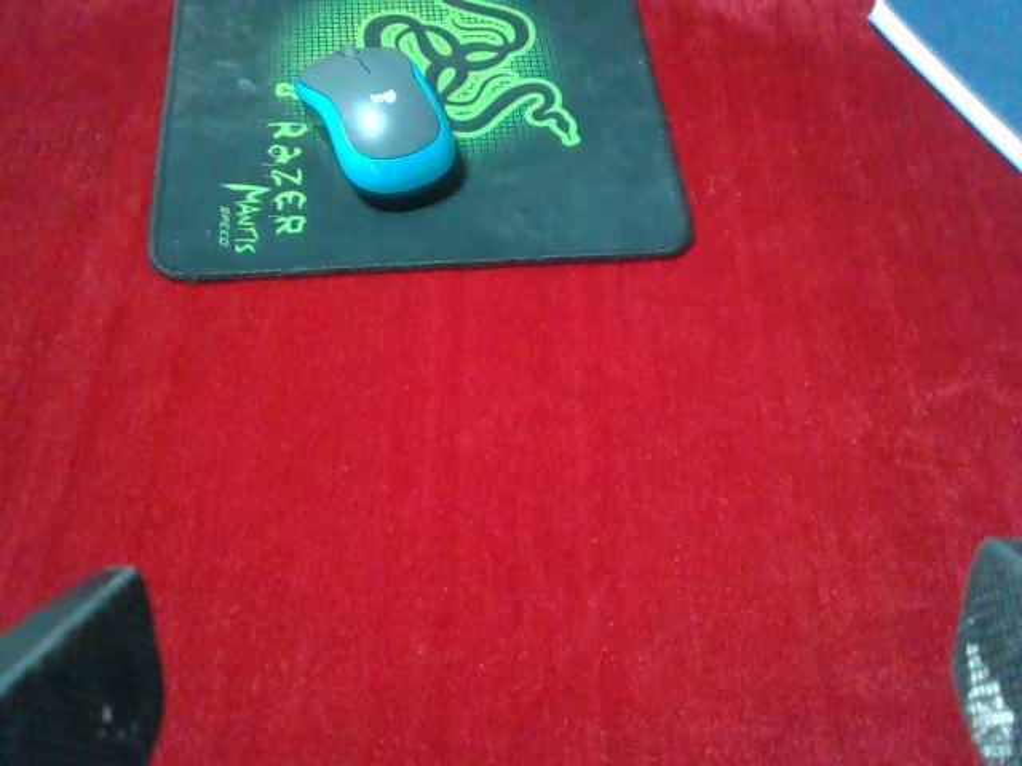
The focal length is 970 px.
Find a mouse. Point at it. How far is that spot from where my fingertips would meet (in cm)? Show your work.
Where the fingertips would meet: at (546, 624), depth ≈ 12.4 cm
Mouse: at (380, 112), depth ≈ 43.1 cm
Ahead = object depth − fingertip depth = 43.1 − 12.4 = 30.7 cm
Right of the fingertips ≈ -6.5 cm
Down from the fingertips ≈ -15.3 cm
Straight-line distance = √(ahead² + right² + down²) = √(30.7² + (-6.5)² + (-15.3)²) = 34.9 cm
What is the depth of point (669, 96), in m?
0.499
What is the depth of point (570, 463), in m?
0.385
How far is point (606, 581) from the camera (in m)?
0.360
